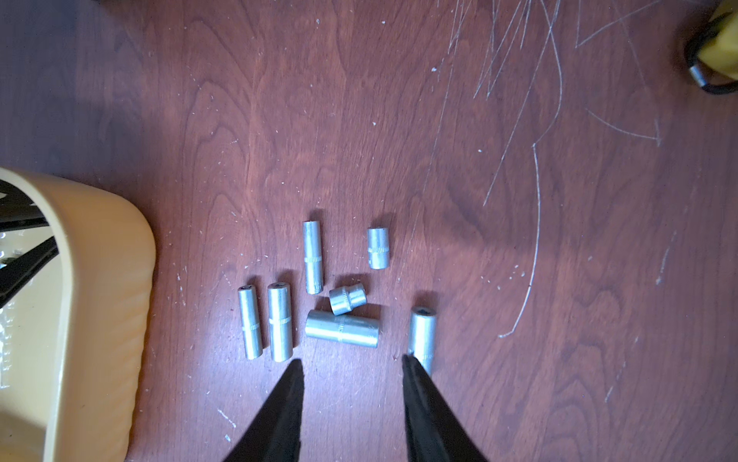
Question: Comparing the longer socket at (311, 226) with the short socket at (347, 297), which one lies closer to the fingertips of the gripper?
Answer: The short socket.

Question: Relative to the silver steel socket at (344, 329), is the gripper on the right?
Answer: Yep.

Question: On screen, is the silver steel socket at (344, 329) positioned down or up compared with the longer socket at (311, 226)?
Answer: Down.

